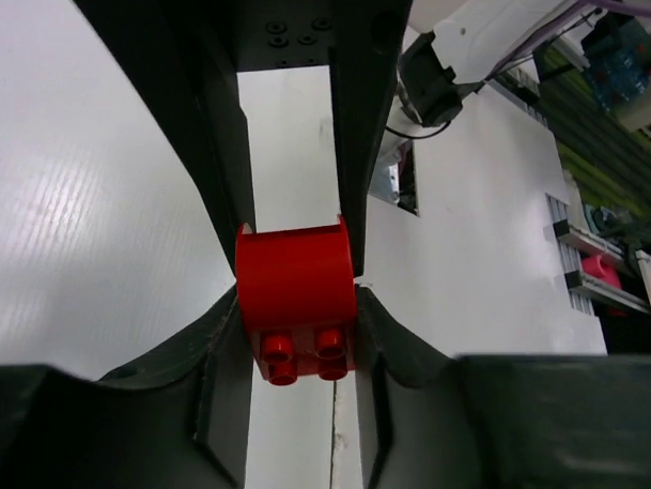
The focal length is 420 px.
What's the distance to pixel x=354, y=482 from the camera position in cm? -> Approx. 38.1 centimeters
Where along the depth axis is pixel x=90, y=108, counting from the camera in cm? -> Approx. 36.7 centimeters
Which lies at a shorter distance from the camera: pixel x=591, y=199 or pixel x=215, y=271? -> Pixel x=215, y=271
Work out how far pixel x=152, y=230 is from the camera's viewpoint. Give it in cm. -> Approx. 36.1 centimeters
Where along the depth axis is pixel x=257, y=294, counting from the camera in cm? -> Approx. 11.5 centimeters
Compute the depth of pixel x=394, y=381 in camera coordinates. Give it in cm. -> Approx. 6.4 centimeters
